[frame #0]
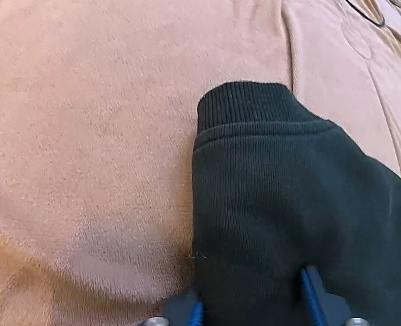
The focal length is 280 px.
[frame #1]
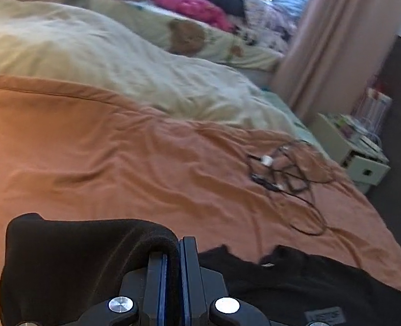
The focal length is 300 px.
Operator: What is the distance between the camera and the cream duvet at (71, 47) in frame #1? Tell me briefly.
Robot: It's 73.2 cm away.
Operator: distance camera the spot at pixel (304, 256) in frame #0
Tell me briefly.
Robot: Approximately 10.4 cm.
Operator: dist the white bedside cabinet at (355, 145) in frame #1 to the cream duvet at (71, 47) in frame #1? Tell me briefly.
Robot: That's roughly 149.1 cm.
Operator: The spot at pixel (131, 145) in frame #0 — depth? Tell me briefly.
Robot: Around 10.6 cm.
